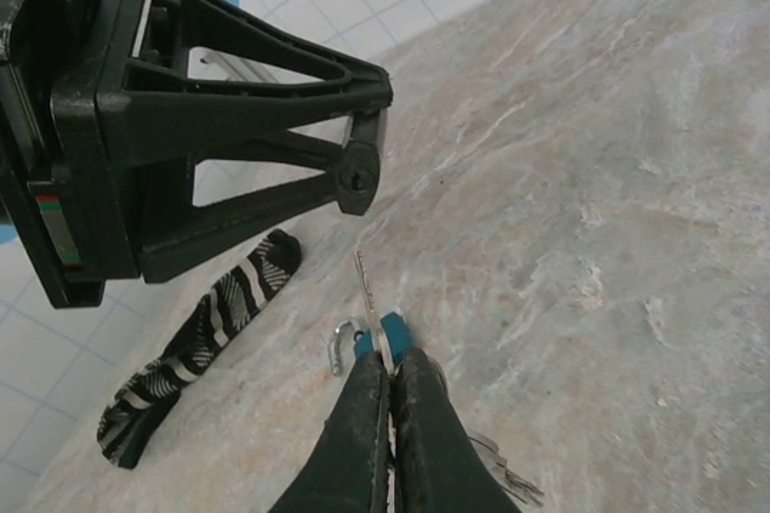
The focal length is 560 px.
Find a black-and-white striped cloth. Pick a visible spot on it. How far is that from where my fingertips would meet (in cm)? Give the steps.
Where the fingertips would meet: pixel (393, 382), depth ≈ 9.5 cm
Black-and-white striped cloth: pixel (250, 285), depth ≈ 52.6 cm
Ahead = object depth − fingertip depth = 52.6 − 9.5 = 43.1 cm
Right of the fingertips ≈ -12.5 cm
Down from the fingertips ≈ 6.6 cm
Total distance = √(ahead² + right² + down²) = √(43.1² + (-12.5)² + 6.6²) = 45.4 cm
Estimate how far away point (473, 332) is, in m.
0.31
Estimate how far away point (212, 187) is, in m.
0.77
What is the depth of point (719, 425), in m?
0.20
